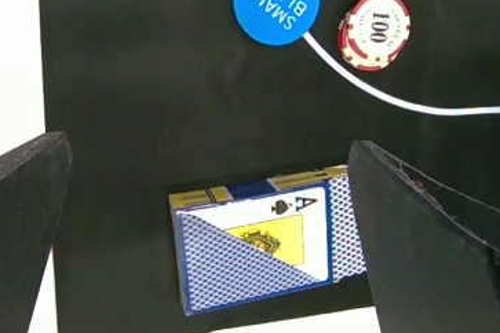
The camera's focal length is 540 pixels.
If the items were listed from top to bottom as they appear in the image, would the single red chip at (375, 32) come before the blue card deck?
yes
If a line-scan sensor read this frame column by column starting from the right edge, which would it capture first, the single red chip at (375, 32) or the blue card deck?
the single red chip
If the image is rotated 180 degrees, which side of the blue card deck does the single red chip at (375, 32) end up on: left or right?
left
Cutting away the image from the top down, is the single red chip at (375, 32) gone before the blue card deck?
yes
